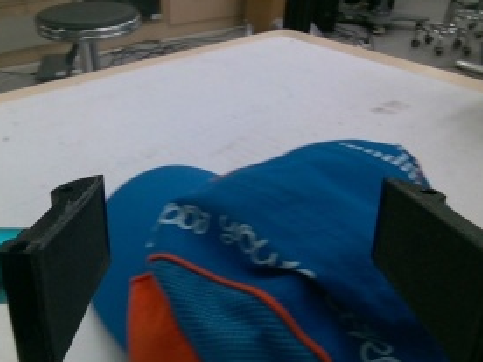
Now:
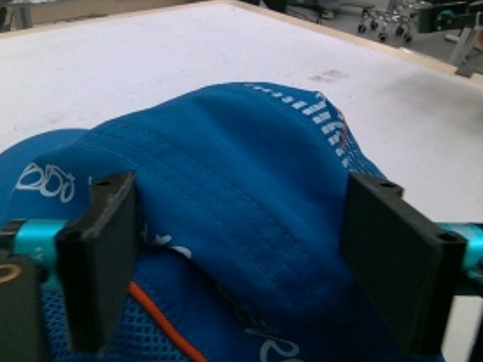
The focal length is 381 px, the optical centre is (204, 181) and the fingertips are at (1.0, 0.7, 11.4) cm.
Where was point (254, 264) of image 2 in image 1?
[361, 285]
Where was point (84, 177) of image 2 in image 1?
[219, 216]
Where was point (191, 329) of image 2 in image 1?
[313, 330]
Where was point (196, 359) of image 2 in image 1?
[319, 352]
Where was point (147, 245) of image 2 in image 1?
[273, 268]
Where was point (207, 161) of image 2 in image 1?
[321, 208]
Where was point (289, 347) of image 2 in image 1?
[384, 347]
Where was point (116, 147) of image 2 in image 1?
[248, 196]
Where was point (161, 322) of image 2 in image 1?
[292, 325]
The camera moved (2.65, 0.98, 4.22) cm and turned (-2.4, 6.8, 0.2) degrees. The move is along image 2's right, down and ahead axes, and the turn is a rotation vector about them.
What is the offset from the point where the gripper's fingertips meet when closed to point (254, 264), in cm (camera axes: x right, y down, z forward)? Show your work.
Same point in image 1: (361, 285)
Lens distortion: small
Corrected for the turn = (361, 285) rotated by (2.4, -6.8, -0.2) degrees = (309, 264)
Parallax in x = 309 - 254 = 55 px
Pixels from centre = 309 - 204 = 105 px
Depth = (focal length * move right - pixels from centre * move ahead) / parallax = (381 * 2.65 - 105 * 4.22) / 55 = (1009.65 - 443.1) / 55 = 566.55 / 55 = 10.3 cm
Right of the camera = (x - centre x) * depth / focal length = (254 - 204) * 10.3 / 381 = 1.4 cm
Down from the camera = (y - centre y) * depth / focal length = (264 - 181) * 10.3 / 381 = 2.2 cm
From the fingertips = (right, down, depth) - fingertips = (1.4, 2.2, 10.3) - (1.0, 0.7, 11.4) = (0.4, 1.5, -1.1) cm
Between the fingers? maybe
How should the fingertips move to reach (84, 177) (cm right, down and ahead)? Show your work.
Same point in image 1: (219, 216)
Lens distortion: small
Corrected for the turn = (219, 216) rotated by (2.4, -6.8, -0.2) degrees = (174, 200)
Parallax in x = 174 - 84 = 90 px
Pixels from centre = 174 - 204 = -30 px
Depth = (focal length * move right - pixels from centre * move ahead) / parallax = (381 * 2.65 - (-30) * 4.22) / 90 = (1009.65 - (-126.6)) / 90 = 1136.25 / 90 = 12.6 cm
Right of the camera = (x - centre x) * depth / focal length = (84 - 204) * 12.6 / 381 = -4.0 cm
Down from the camera = (y - centre y) * depth / focal length = (177 - 181) * 12.6 / 381 = -0.1 cm
From the fingertips = (right, down, depth) - fingertips = (-4.0, -0.1, 12.6) - (1.0, 0.7, 11.4) = (-5.0, -0.8, 1.2) cm
Between the fingers? no
